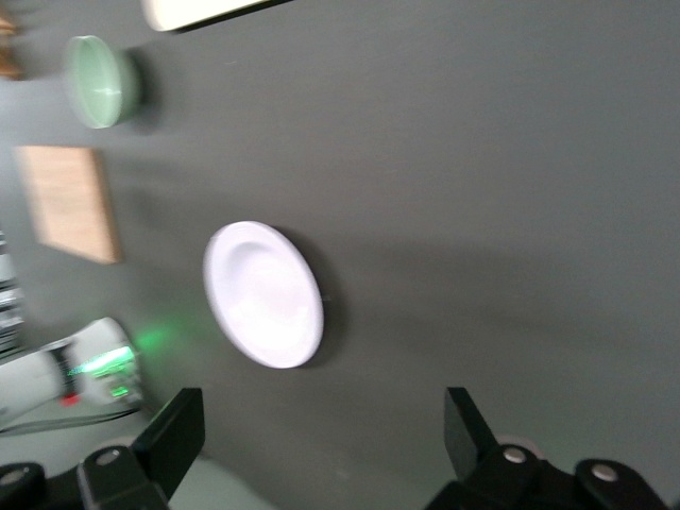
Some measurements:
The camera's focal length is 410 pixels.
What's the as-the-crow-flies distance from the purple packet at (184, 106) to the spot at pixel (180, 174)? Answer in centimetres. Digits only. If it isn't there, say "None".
None
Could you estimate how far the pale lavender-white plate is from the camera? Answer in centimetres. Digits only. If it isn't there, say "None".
61.8
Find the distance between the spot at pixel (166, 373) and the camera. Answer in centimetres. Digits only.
90.6
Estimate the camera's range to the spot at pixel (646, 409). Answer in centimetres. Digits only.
36.3
